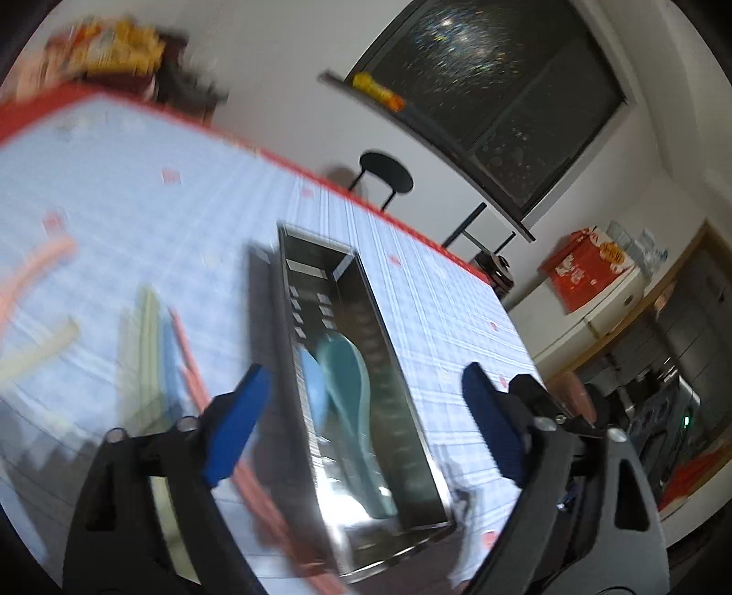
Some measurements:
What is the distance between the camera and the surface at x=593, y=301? 1.316 m
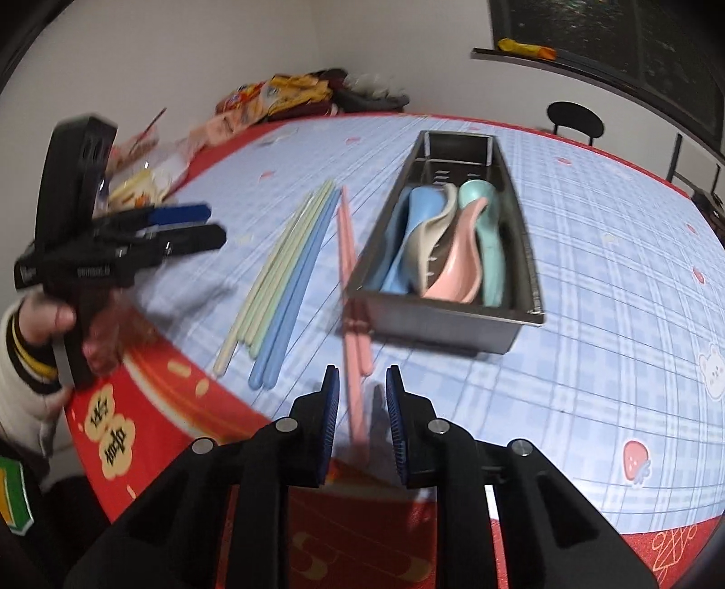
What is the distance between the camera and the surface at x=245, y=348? 0.172 m
